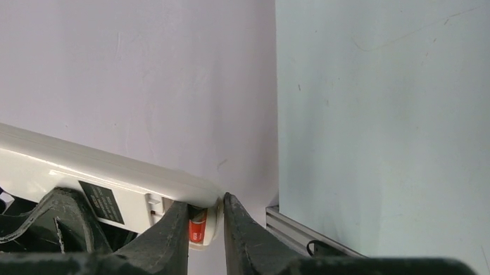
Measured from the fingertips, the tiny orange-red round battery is 1.1 cm away.
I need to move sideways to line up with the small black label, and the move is 5.3 cm to the left.
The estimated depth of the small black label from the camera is 14.7 cm.
